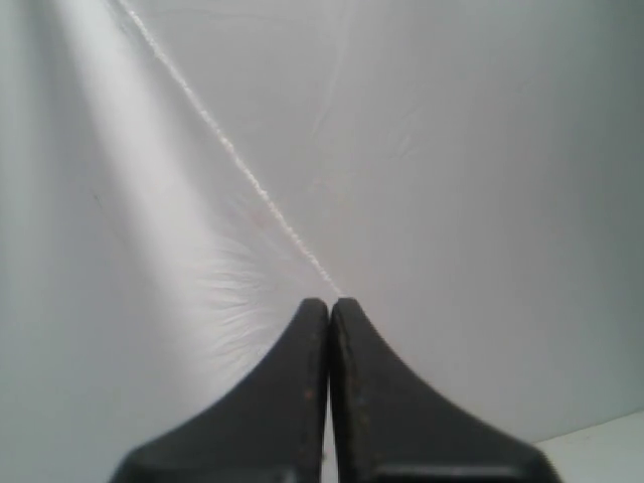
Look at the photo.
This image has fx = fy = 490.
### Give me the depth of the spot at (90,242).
Approx. 56.4 cm

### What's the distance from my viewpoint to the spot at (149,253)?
Approx. 55.9 cm

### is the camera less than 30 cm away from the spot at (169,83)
No

